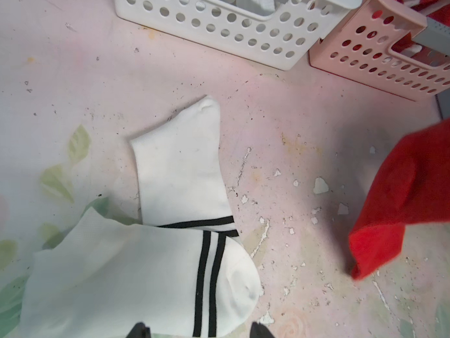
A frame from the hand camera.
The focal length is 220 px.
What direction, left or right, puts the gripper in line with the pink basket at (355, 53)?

right

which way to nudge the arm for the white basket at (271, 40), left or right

right

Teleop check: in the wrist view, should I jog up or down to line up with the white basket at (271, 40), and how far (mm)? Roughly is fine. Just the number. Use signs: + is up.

123

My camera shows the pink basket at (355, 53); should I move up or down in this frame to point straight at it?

up

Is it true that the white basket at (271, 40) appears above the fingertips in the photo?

yes

